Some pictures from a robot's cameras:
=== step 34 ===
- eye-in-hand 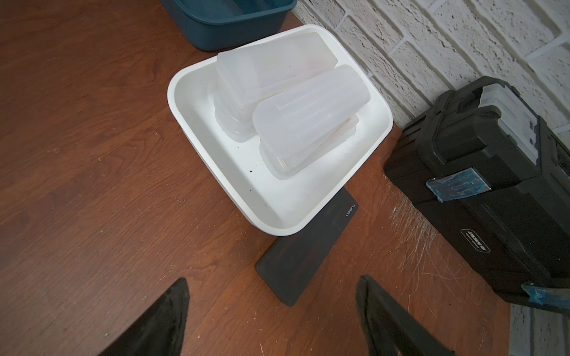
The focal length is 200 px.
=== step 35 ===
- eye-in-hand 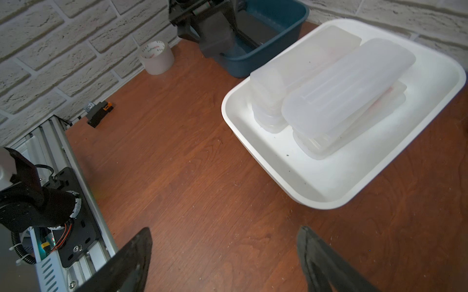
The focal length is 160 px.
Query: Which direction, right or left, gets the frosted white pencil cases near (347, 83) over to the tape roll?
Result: Left.
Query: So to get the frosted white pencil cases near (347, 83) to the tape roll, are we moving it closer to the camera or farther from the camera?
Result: Farther.
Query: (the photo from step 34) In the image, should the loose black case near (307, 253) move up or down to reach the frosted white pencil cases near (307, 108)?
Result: Up.
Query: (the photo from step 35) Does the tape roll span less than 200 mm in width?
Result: Yes.
